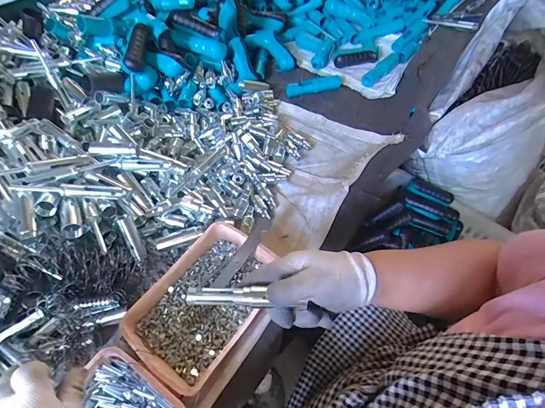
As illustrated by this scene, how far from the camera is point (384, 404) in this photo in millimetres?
297

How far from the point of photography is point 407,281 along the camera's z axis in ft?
1.162

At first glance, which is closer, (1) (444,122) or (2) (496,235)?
(1) (444,122)

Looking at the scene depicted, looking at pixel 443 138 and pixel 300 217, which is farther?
pixel 443 138

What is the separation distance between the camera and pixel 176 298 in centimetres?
45.7

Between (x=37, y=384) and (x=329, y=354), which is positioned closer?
(x=37, y=384)

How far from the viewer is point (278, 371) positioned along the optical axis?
0.943 metres

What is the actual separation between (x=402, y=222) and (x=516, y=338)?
59.1 centimetres

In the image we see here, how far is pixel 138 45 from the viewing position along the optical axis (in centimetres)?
61.1

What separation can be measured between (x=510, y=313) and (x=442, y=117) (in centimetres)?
53.0

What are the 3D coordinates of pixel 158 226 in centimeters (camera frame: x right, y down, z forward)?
(-18.2, 3.5, 50.8)

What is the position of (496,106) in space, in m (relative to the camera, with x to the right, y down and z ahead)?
(0.451, -0.196, 0.644)

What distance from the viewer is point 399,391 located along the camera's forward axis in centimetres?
28.4

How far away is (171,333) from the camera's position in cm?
43.0

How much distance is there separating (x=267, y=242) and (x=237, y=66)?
45.0cm

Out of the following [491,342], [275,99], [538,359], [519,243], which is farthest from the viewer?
[275,99]

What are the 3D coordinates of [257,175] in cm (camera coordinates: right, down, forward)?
(-2.7, -5.2, 57.7)

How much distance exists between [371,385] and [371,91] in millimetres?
593

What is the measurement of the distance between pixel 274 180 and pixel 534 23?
66.7cm

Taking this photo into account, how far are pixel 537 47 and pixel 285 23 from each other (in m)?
0.618

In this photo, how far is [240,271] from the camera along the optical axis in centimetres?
47.8

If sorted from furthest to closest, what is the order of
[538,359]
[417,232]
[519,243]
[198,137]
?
[417,232] → [198,137] → [519,243] → [538,359]

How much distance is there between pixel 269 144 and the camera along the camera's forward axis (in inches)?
24.11
